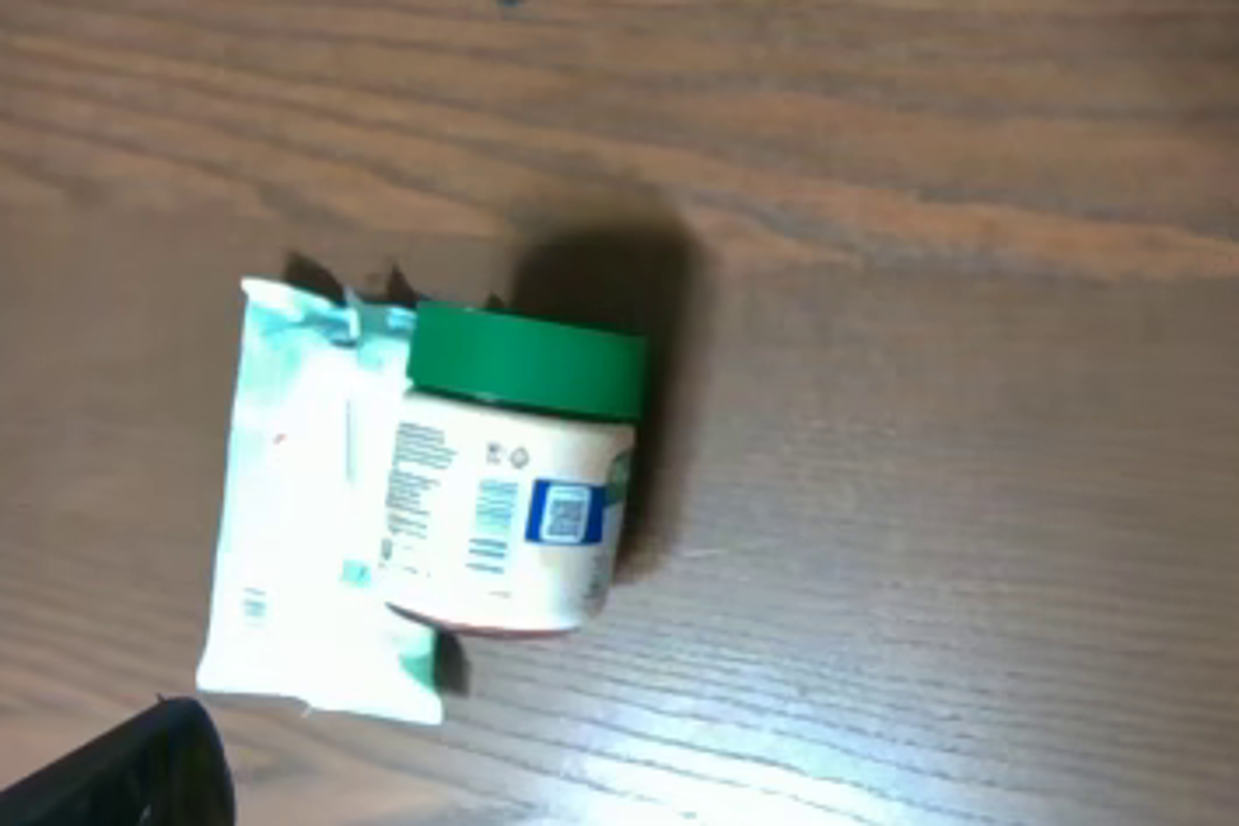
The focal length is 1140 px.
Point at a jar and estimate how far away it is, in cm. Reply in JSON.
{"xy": [523, 404], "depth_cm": 29.6}
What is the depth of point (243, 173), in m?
0.39
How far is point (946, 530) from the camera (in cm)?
33.0
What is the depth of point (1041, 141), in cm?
32.9
